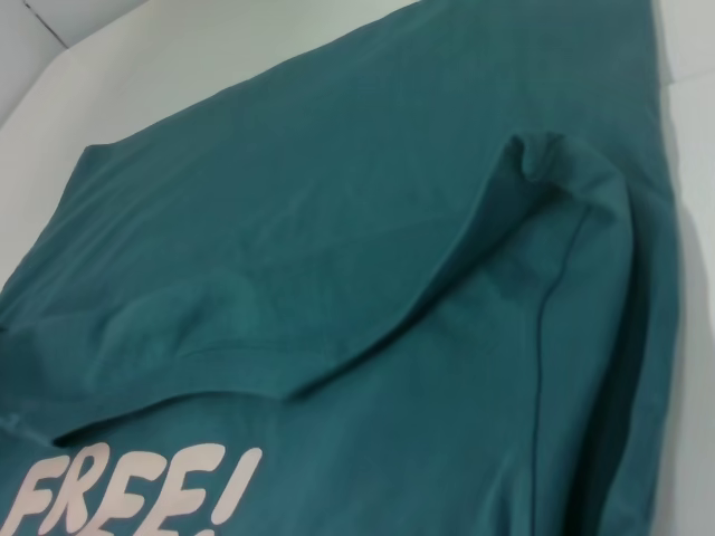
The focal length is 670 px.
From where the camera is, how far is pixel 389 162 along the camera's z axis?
40.2 cm

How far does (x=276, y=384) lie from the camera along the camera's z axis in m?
0.33

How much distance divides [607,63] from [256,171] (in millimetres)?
243

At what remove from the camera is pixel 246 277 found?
0.40 metres

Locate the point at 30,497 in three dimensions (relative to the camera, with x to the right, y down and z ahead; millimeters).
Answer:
(-181, 124, 372)

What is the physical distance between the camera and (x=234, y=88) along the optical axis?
0.61 meters

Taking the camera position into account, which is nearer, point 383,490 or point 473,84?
point 383,490

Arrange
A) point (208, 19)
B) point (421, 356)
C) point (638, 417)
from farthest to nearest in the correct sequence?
point (208, 19), point (421, 356), point (638, 417)

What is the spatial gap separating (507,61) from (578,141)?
0.354 ft

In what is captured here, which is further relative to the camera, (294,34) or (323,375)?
(294,34)

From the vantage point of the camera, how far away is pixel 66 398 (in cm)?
41.9

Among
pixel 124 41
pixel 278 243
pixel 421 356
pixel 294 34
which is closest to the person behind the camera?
pixel 421 356

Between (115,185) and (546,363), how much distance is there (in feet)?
1.53

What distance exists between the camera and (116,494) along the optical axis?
13.25 inches

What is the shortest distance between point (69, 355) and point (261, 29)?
1.250 feet

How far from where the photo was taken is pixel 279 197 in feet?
1.45

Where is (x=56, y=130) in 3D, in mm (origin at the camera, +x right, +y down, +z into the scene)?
(-372, -171, 829)

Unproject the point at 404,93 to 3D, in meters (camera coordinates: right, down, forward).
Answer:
(0.027, -0.116, 0.443)

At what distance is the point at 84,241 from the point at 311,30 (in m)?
0.27

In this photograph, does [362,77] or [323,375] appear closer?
[323,375]

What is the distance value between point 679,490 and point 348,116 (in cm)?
32.5

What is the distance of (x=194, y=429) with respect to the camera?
338 mm

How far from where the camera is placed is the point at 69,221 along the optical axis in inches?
23.85
